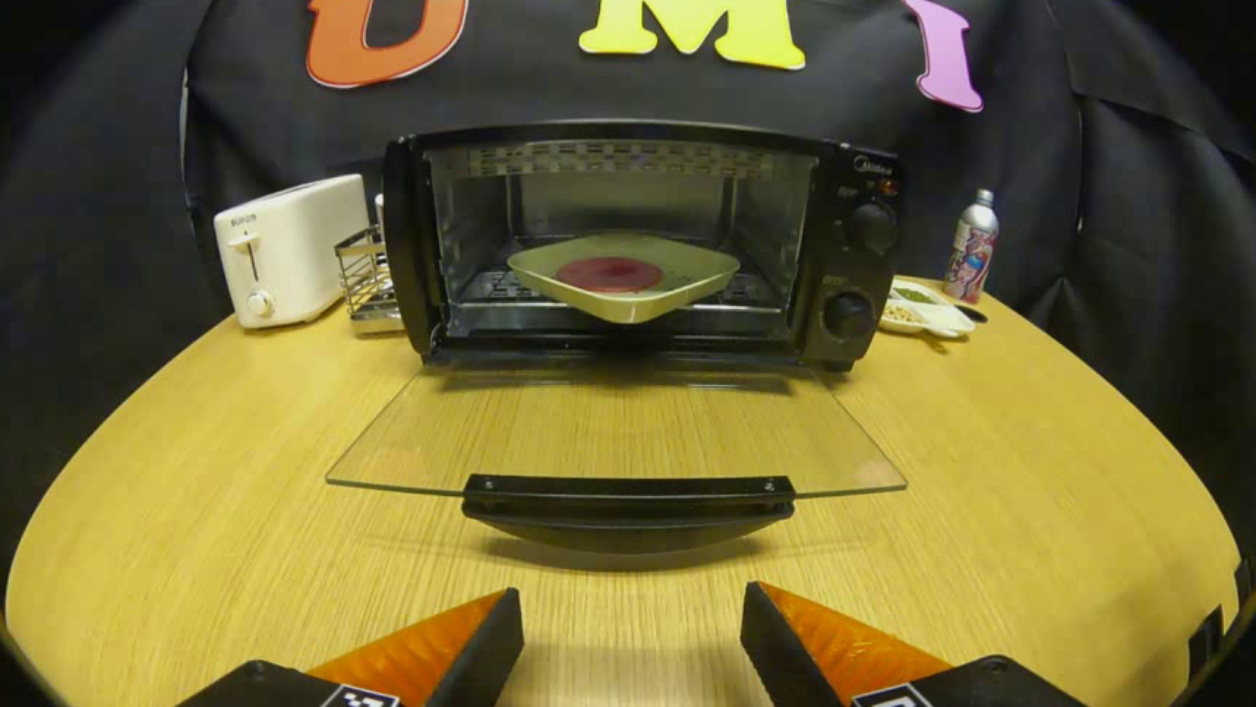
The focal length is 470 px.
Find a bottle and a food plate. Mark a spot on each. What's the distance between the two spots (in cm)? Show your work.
Bottle: pixel (977, 229), depth ≈ 49.7 cm
Food plate: pixel (614, 255), depth ≈ 39.3 cm
Gap in the image plane ≈ 52.2 cm
Depth gap = 49.7 - 39.3 = 10.4 cm
Total distance = √(gap in the image plane² + depth gap²) = √(52.2² + 10.4²) = 53.2 cm
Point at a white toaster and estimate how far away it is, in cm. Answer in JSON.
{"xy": [281, 233], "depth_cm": 35.0}
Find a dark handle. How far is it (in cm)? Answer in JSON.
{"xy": [561, 511], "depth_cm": 18.9}
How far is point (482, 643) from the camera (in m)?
0.107
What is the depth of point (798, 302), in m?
0.326
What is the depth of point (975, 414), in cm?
32.8
